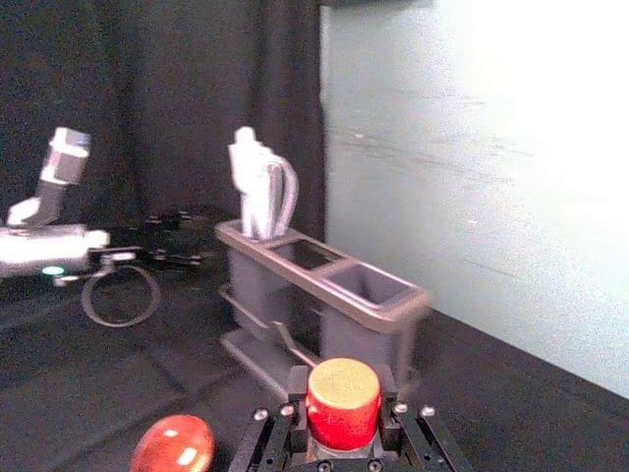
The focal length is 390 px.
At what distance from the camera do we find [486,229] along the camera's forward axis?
2.575 ft

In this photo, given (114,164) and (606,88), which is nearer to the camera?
(606,88)

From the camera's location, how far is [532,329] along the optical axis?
773 mm

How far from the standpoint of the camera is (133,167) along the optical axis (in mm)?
867

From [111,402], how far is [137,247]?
0.588ft

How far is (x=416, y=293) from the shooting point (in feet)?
0.978

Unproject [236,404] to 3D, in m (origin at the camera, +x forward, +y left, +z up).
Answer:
(0.402, 0.081, -0.175)

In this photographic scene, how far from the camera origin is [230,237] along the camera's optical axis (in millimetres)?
399

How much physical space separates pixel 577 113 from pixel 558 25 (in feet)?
0.469

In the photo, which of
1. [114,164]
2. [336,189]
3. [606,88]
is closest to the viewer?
[606,88]

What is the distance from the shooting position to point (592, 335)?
69.4 cm

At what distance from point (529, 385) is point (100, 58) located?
2.932 feet

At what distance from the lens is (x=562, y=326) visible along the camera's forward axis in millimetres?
727

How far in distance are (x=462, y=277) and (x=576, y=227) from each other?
0.251 metres

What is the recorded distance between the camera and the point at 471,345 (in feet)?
1.618

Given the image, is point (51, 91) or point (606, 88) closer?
point (606, 88)

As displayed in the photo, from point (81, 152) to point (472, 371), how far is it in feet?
1.589

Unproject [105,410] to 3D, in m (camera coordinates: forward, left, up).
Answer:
(0.395, 0.214, -0.179)

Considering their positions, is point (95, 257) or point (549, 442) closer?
point (549, 442)

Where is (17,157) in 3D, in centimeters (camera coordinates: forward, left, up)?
(72.8, 56.4, 15.0)

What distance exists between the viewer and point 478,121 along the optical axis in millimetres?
743

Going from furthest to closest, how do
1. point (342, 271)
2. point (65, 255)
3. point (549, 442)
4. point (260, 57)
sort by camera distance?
point (260, 57)
point (65, 255)
point (549, 442)
point (342, 271)

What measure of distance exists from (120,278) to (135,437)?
322 millimetres
